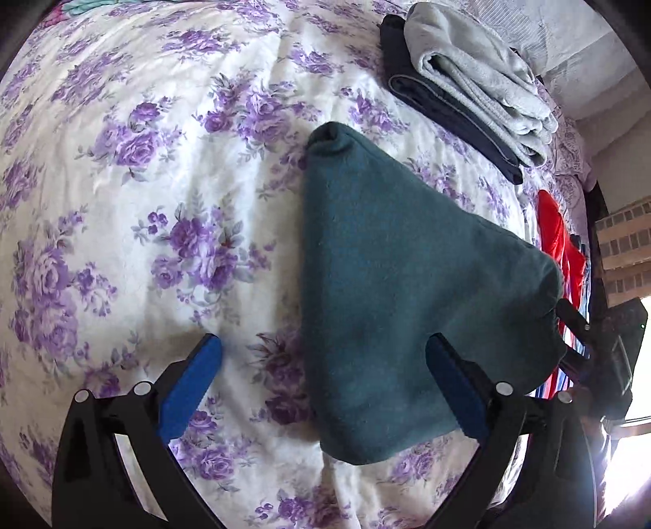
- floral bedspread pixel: [163, 183]
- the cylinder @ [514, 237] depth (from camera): cylinder not found
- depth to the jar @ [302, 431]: can't see any jar
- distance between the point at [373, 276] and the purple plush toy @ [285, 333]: no purple plush toy in this image
